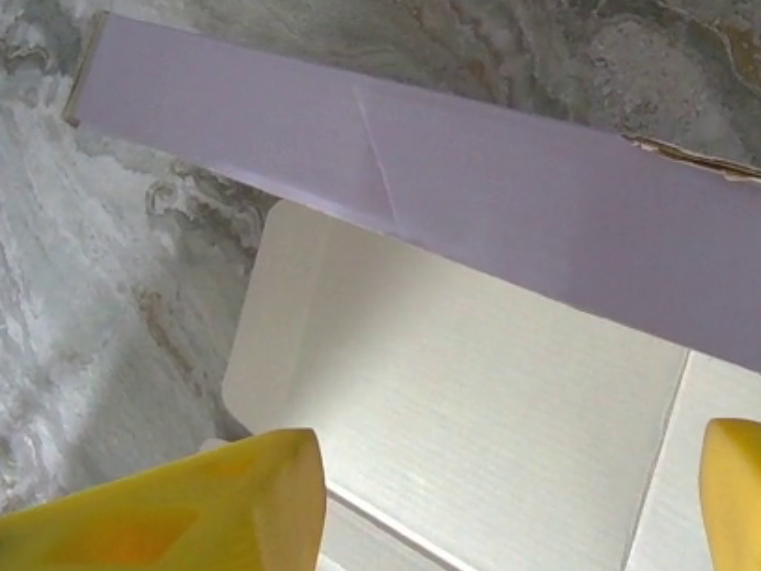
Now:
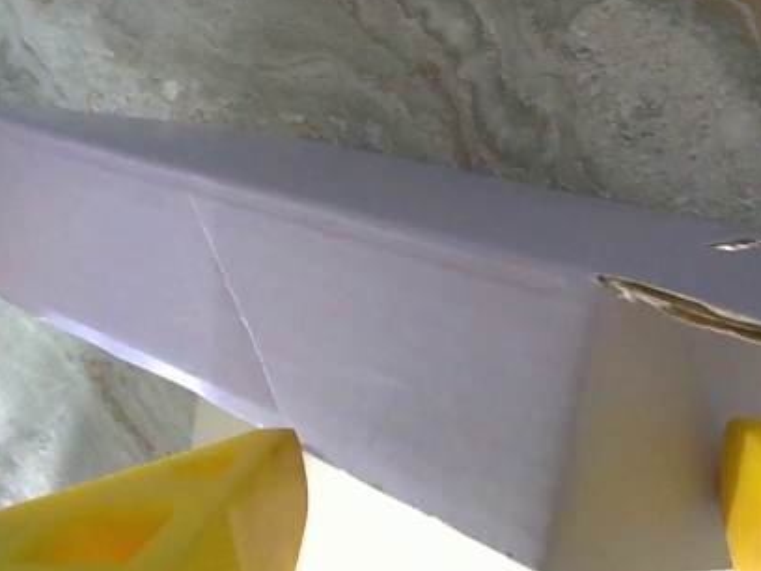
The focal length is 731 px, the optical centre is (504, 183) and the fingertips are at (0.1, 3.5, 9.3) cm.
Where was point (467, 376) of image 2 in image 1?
[539, 195]
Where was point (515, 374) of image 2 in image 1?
[569, 191]
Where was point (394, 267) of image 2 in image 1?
[499, 134]
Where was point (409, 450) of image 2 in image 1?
[488, 237]
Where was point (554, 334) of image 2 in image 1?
[592, 165]
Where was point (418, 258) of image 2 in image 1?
[515, 128]
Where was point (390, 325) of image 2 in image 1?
[492, 168]
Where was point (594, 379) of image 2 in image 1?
[615, 193]
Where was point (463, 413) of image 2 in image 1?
[529, 213]
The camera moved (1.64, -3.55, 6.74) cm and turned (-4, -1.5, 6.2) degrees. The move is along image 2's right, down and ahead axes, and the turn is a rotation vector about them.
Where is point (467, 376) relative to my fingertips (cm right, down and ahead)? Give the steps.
Match in image 1: (539, 195)
Lens distortion: small
With the camera's turn undone = (539, 195) rotated by (4, 1.5, -6.2) degrees = (557, 139)
Disparity in y = 139 - 376 = -237 px
Pixels from centre = 139 - 183 = -44 px
Depth = (focal length * move down - pixels from centre * move ahead) / disparity = (731 * (-3.55) - (-44) * 6.74) / (-237) = (-2595.05 - (-296.56)) / (-237) = -2298.49 / (-237) = 9.7 cm
Right of the camera = (x - centre x) * depth / focal length = (467 - 504) * 9.7 / 731 = -0.5 cm
Down from the camera = (y - centre y) * depth / focal length = (376 - 183) * 9.7 / 731 = 2.6 cm
Offset = (right, down, depth) - fingertips = (-0.5, 2.6, 9.7) - (0.1, 3.5, 9.3) = (-0.6, -0.9, 0.4) cm
Between the fingers? maybe
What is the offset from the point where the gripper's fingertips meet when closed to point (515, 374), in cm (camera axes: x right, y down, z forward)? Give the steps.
Match in image 1: (569, 191)
Lens distortion: small
With the camera's turn undone = (569, 191) rotated by (4, 1.5, -6.2) degrees = (586, 132)
Disparity in y = 132 - 374 = -242 px
Pixels from centre = 132 - 183 = -51 px
Depth = (focal length * move down - pixels from centre * move ahead) / disparity = (731 * (-3.55) - (-51) * 6.74) / (-242) = (-2595.05 - (-343.74)) / (-242) = -2251.31 / (-242) = 9.3 cm
Right of the camera = (x - centre x) * depth / focal length = (515 - 504) * 9.3 / 731 = 0.1 cm
Down from the camera = (y - centre y) * depth / focal length = (374 - 183) * 9.3 / 731 = 2.4 cm
Offset = (right, down, depth) - fingertips = (0.1, 2.4, 9.3) - (0.1, 3.5, 9.3) = (0.0, -1.1, 0.0) cm
Between the fingers? yes
